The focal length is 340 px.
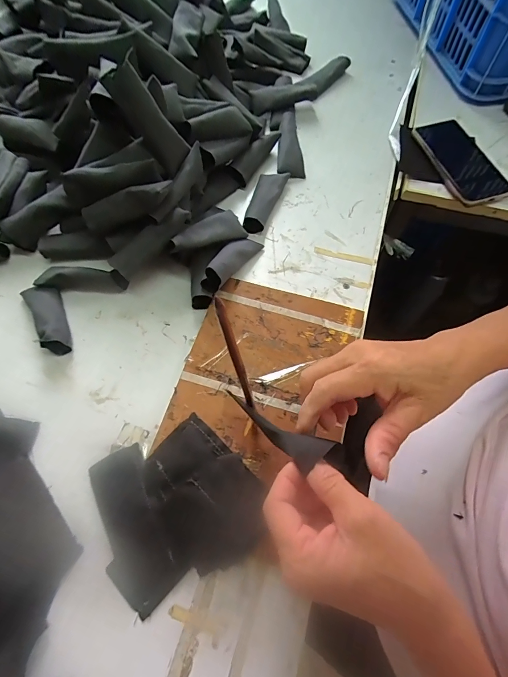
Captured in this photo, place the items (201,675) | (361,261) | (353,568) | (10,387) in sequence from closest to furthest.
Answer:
1. (353,568)
2. (201,675)
3. (10,387)
4. (361,261)

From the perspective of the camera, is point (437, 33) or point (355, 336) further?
point (437, 33)

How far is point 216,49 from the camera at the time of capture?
498mm

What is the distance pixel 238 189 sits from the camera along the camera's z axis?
49.1 centimetres

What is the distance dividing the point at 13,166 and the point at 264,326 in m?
0.40

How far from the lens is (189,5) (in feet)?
1.55

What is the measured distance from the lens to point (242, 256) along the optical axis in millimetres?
411

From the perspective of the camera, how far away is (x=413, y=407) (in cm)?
21.7

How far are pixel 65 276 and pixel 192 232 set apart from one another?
0.16 meters

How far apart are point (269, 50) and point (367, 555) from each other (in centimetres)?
75.0

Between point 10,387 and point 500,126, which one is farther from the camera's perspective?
point 500,126

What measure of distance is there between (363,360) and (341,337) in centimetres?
16.7

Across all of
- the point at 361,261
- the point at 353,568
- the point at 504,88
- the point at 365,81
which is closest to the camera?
the point at 353,568

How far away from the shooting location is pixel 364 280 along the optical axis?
1.395 feet

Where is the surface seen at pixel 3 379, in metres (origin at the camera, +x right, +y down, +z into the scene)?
(-0.285, 0.046, 0.385)

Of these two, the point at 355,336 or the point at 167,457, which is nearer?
the point at 167,457

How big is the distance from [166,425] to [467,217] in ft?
1.67

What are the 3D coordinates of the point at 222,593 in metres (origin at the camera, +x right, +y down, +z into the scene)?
(-0.028, 0.223, 0.295)

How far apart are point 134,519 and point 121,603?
0.07 m

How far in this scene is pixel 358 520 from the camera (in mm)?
183

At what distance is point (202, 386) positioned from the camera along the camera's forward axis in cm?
36.3

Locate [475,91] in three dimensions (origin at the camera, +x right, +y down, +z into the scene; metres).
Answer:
(0.348, -0.388, 0.532)

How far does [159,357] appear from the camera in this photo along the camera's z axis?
0.39m
